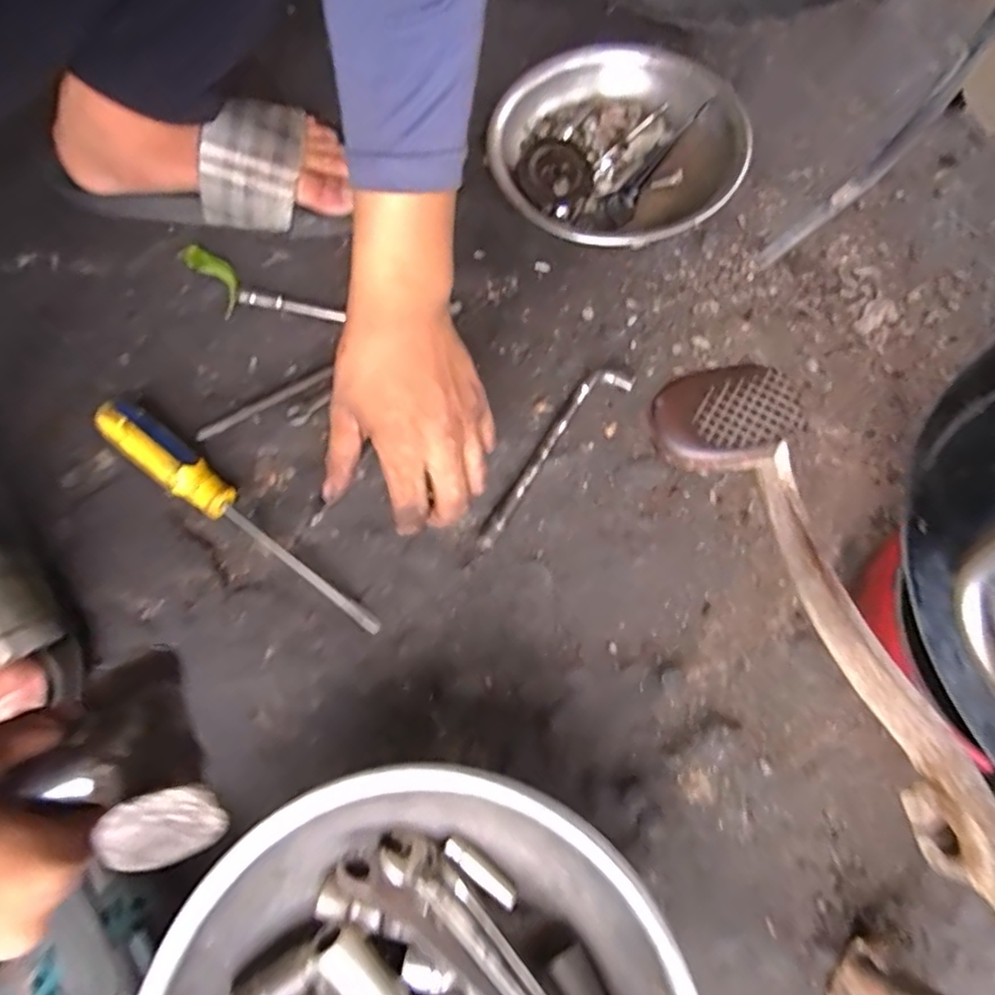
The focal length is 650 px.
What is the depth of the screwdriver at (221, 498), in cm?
45.8
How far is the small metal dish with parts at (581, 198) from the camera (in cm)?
54.9
